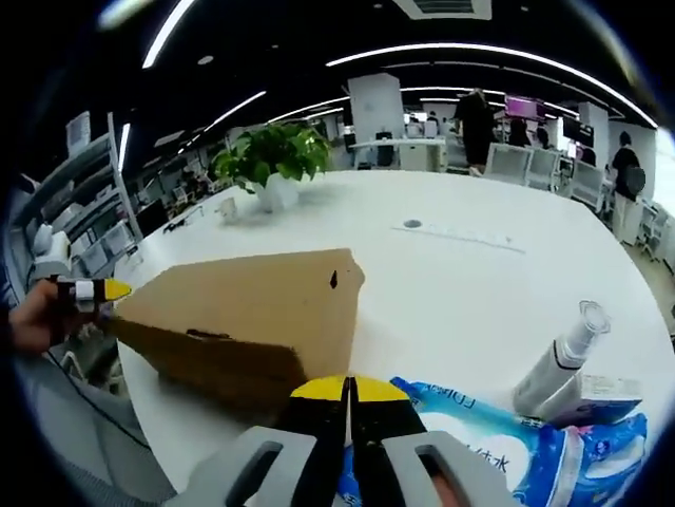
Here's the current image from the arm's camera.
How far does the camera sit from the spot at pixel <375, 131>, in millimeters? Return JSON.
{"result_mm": 4602}
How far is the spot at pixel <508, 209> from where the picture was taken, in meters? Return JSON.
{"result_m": 0.485}
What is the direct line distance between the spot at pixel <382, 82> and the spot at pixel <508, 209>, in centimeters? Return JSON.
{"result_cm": 554.8}
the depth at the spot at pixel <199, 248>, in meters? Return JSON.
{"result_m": 0.573}
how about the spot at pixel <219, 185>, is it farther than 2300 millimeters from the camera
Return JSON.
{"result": true}
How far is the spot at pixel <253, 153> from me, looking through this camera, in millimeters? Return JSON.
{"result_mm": 526}
